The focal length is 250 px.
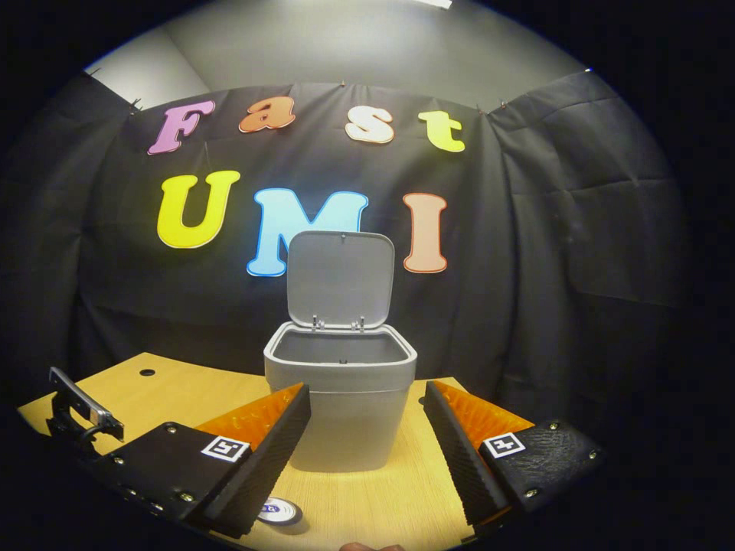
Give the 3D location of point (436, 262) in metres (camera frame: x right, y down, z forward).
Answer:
(0.235, -0.049, 0.797)

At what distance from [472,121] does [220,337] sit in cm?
146.7

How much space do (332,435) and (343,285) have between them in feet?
0.948

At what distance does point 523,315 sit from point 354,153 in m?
0.895

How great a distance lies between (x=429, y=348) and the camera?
31.33 inches

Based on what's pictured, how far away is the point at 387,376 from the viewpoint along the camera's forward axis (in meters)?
0.261

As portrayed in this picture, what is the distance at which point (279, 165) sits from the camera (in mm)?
687

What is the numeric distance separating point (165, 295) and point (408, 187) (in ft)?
3.033

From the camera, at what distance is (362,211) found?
739 mm

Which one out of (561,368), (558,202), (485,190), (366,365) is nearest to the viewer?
(366,365)

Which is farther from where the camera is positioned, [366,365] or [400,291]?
[400,291]

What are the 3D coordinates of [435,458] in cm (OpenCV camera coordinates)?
(13.4, 40.8, 33.2)

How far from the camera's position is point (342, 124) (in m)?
0.738

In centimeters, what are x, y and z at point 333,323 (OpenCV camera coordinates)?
(-6.4, 10.2, 44.7)

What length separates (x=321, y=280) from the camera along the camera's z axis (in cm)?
42.7

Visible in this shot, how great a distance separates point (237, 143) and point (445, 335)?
1.084 m

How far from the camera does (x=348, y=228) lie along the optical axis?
28.40 inches

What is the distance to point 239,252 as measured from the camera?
654 millimetres

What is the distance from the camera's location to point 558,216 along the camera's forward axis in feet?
2.124

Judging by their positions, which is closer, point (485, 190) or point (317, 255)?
point (317, 255)

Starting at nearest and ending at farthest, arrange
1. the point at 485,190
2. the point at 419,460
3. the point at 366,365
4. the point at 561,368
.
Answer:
the point at 366,365, the point at 419,460, the point at 561,368, the point at 485,190

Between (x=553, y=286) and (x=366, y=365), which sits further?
(x=553, y=286)

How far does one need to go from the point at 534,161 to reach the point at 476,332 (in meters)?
0.831
